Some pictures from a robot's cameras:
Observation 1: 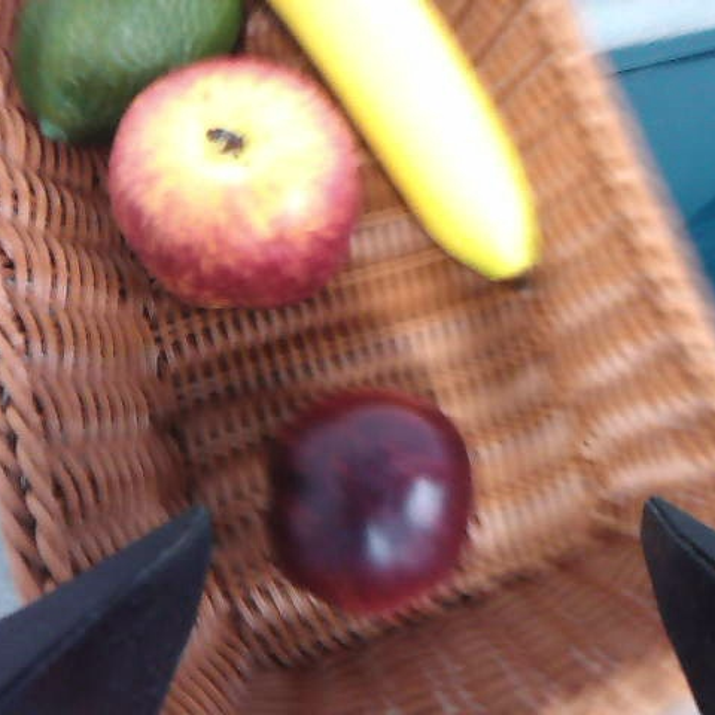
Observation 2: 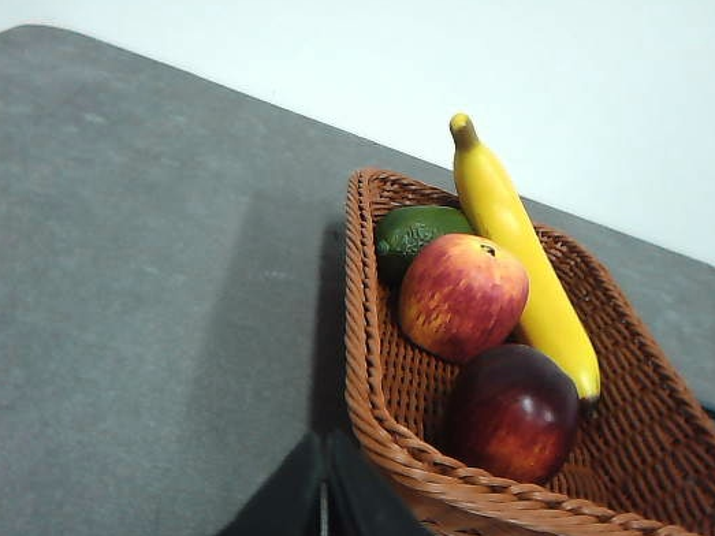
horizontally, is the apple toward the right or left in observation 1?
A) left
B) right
A
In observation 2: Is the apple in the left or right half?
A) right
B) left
A
